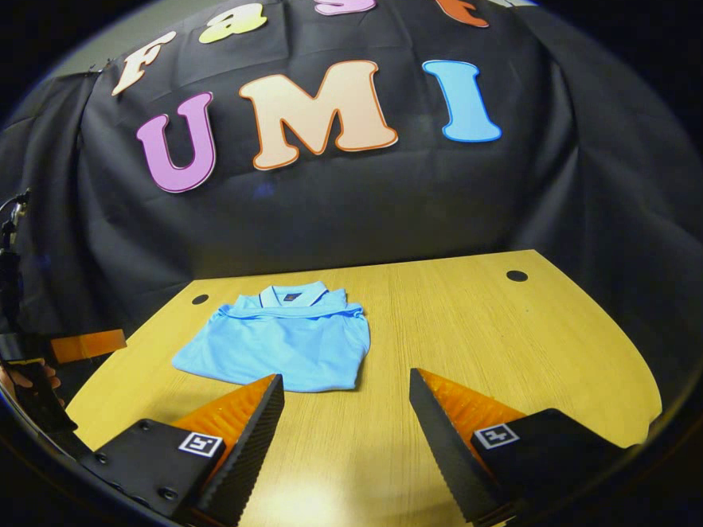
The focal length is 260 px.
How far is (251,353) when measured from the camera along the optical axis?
15.84 inches

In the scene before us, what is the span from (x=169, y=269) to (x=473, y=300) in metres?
0.871

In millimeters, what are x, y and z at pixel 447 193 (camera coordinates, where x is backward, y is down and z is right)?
(-606, -208, 251)

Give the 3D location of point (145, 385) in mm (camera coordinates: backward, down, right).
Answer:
(-307, 264, -394)

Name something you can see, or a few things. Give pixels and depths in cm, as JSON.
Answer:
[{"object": "black cloth wall", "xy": [345, 206], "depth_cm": 62.6}]

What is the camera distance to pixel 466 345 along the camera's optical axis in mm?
356

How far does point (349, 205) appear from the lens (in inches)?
24.62

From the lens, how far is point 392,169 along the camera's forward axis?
58.4 centimetres

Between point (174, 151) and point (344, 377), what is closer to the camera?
point (344, 377)

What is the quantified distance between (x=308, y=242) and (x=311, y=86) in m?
0.481

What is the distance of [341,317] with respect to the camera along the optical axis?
1.549 ft

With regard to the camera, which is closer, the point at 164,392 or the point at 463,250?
the point at 164,392

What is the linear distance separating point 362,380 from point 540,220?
0.731 meters

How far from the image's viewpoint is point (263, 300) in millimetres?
577

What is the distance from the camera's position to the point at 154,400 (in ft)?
0.911

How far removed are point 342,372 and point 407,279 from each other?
0.315 m

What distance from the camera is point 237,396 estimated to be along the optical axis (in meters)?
0.104

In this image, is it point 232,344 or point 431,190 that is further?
point 431,190
